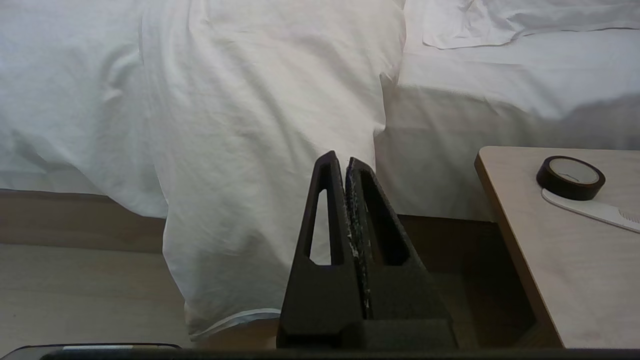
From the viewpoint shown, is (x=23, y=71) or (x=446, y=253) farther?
(x=446, y=253)

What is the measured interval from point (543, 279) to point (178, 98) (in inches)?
15.53

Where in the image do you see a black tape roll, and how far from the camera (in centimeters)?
(570, 177), 33.8 centimeters

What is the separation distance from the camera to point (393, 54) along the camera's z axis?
15.08 inches

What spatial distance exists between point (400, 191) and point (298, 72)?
27.0 cm

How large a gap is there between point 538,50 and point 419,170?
0.224 meters

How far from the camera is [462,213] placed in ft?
1.815

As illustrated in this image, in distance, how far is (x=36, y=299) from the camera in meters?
0.778

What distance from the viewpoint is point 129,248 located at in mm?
861

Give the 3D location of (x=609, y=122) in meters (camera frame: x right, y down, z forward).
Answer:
(0.374, -0.077, 0.419)

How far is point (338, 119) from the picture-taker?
349 millimetres

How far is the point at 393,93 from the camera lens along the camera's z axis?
42.8 centimetres

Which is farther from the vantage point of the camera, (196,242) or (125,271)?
(125,271)

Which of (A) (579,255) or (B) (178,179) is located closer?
(A) (579,255)

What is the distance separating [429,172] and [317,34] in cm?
25.9

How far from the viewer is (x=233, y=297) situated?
469 mm

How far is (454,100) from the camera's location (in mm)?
418

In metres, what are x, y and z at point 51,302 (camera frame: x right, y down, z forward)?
(-0.646, 0.288, 0.771)
